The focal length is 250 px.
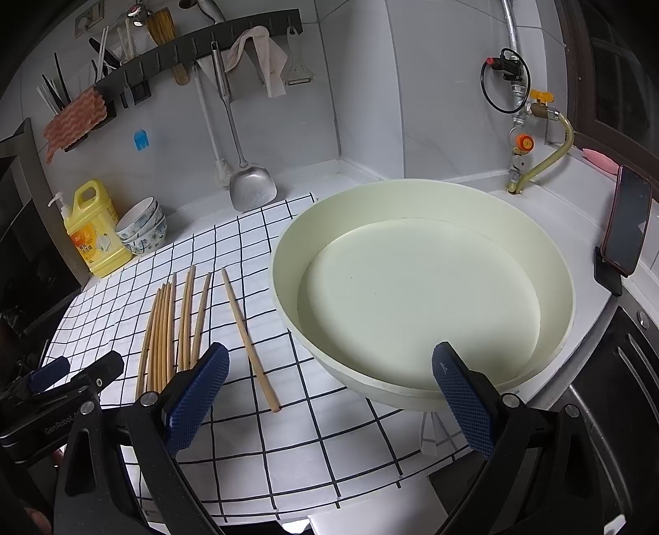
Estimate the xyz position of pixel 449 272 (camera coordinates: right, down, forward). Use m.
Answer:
(0.125, -0.009, 0.248)

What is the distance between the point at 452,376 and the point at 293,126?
566mm

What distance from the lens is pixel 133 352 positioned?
0.832ft

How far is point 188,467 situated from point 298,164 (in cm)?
58.9

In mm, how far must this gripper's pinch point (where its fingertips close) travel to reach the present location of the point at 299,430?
98

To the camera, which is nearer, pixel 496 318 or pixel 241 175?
pixel 496 318

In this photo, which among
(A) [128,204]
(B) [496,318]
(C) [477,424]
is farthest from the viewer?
(A) [128,204]

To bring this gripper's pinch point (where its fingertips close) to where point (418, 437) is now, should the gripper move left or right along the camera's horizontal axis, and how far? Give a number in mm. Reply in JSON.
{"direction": "right", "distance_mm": 64}

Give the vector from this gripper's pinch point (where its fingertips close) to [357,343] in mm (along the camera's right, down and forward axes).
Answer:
(21, 15, 77)

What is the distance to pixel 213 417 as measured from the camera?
0.19m

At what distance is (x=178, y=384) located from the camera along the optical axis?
72 millimetres

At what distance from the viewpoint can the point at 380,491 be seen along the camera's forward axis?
0.422 feet

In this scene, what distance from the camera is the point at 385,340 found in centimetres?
20.5

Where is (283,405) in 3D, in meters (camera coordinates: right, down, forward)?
(-0.040, 0.106, 0.194)

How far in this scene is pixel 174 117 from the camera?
1.214 feet

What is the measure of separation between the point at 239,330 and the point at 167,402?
20.7 centimetres

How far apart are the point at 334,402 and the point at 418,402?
87 mm

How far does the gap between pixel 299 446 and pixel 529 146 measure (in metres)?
0.55

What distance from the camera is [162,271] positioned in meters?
0.38

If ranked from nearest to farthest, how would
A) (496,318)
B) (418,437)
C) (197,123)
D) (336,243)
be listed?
1. (418,437)
2. (496,318)
3. (336,243)
4. (197,123)

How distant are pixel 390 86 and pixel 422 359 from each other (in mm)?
358

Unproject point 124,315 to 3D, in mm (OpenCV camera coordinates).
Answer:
(-339, 57, 310)

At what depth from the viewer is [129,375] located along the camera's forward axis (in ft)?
0.74

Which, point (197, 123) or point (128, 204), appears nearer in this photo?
point (197, 123)

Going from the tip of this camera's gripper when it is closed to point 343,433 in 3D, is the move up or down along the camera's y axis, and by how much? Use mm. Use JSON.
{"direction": "down", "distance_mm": 81}

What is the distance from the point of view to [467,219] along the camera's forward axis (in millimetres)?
285

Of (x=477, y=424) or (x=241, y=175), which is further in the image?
(x=241, y=175)
